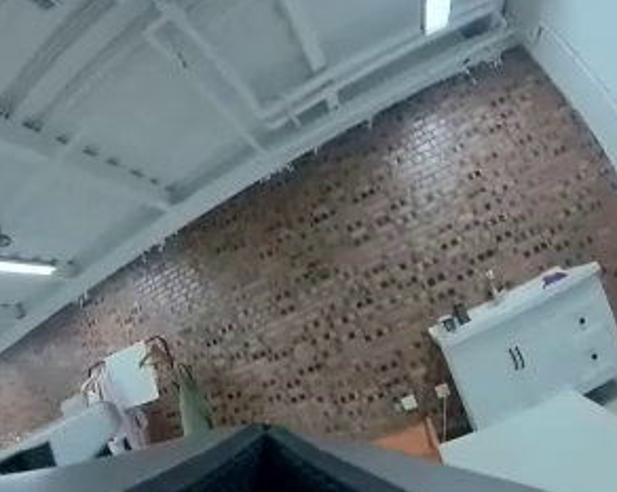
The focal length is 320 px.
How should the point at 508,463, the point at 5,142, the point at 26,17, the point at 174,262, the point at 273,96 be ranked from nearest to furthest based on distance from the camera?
the point at 508,463
the point at 26,17
the point at 5,142
the point at 273,96
the point at 174,262

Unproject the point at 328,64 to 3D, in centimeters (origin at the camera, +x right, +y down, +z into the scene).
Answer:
(17.5, -138.6, 230.3)

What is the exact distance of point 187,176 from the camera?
9.529 feet

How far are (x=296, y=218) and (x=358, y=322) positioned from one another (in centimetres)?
92.5

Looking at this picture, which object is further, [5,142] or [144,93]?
[144,93]

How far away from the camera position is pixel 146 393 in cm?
217.4

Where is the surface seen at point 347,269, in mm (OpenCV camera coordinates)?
(289, 169, 2352)

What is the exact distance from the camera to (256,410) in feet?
7.724

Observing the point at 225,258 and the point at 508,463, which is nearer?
the point at 508,463

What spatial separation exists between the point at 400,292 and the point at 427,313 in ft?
0.787

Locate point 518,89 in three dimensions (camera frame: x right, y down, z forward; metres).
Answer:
(1.661, -1.233, 2.214)

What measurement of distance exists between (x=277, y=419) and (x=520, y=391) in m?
1.719

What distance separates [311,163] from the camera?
2573 millimetres

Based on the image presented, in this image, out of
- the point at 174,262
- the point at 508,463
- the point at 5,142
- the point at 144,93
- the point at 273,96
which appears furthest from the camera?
the point at 174,262

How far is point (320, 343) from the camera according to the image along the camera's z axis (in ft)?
7.603

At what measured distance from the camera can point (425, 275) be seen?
2196mm

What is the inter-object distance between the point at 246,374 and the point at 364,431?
3.368 ft

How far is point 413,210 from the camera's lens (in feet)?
7.523

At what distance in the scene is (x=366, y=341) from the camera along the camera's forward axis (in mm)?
2231

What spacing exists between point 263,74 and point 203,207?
124.1cm

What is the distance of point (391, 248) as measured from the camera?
90.22 inches

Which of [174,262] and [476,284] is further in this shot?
[174,262]

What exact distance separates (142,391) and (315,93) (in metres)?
2.664
